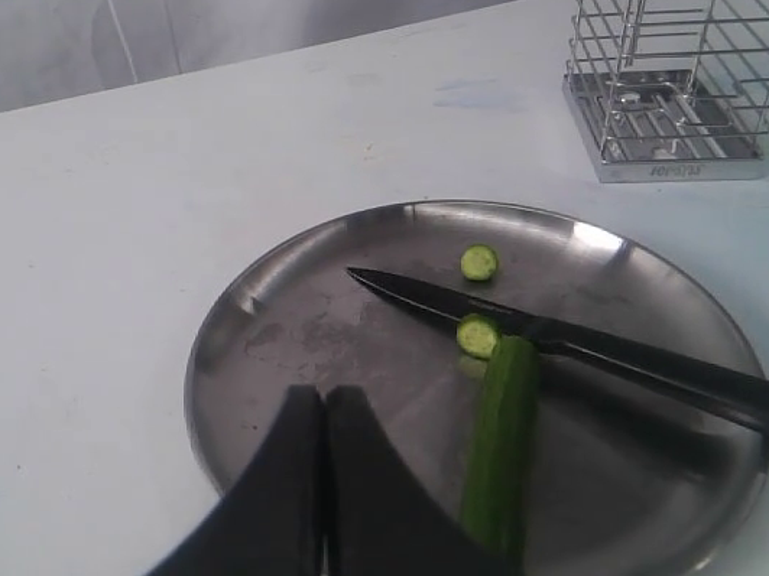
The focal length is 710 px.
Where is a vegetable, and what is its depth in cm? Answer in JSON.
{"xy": [492, 517], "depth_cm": 25.7}
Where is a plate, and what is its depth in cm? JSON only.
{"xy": [645, 481], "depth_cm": 28.0}
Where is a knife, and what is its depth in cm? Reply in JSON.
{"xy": [745, 399], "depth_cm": 28.2}
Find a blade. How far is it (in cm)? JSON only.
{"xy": [440, 305], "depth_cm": 36.8}
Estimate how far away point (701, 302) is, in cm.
35.0
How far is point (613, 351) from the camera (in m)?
0.317
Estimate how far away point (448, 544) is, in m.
0.073
